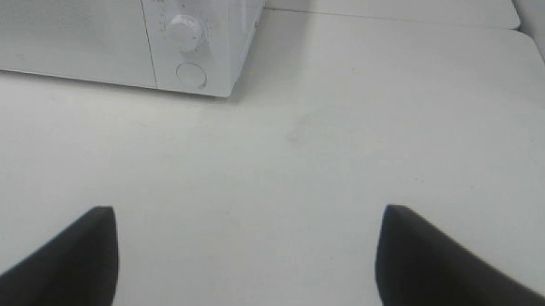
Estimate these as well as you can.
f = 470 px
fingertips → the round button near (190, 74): 44.4 cm
